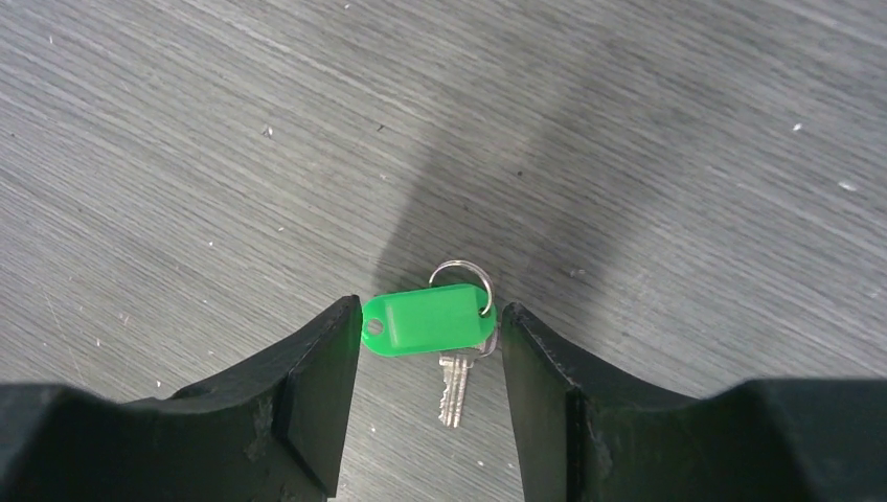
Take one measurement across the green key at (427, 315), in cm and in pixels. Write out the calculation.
Real size ≈ 2.1 cm
Opposite edges: (424, 289), (432, 350)
Size in the image = sqrt((432 - 424)^2 + (350 - 289)^2) = 62 px
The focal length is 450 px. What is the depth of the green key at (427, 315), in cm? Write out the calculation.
Depth = focal length * real size / size in the image = 450 * 2.1 / 62 = 15.2 cm
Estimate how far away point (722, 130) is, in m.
0.13
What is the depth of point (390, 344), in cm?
15.7
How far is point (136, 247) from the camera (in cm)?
18.7
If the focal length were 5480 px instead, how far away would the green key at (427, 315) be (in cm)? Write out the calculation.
Depth = focal length * real size / size in the image = 5480 * 2.1 / 62 = 185.6 cm
